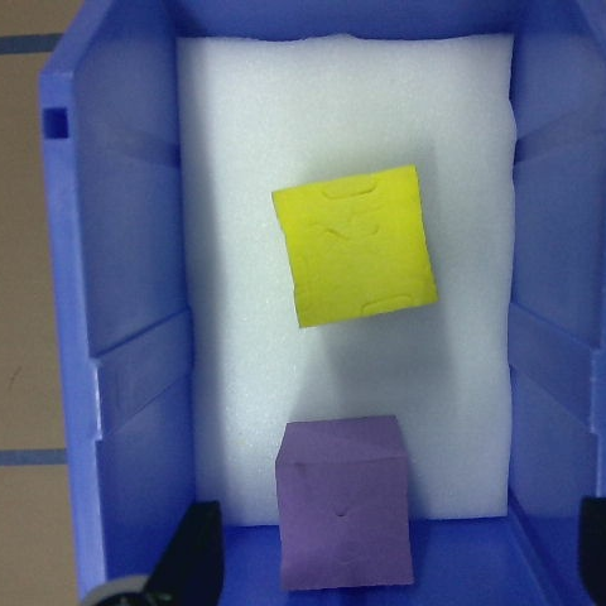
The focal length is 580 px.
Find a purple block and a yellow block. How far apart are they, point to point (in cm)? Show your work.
Purple block: pixel (342, 518), depth ≈ 25.8 cm
Yellow block: pixel (354, 246), depth ≈ 24.3 cm
Gap across the image ≈ 11.9 cm
Depth gap = 25.8 - 24.3 = 1.5 cm
Distance = √(gap across the image² + depth gap²) = √(11.9² + 1.5²) = 12.0 cm
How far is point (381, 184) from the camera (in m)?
0.240
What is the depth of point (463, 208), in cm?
30.2
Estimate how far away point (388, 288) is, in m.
0.244
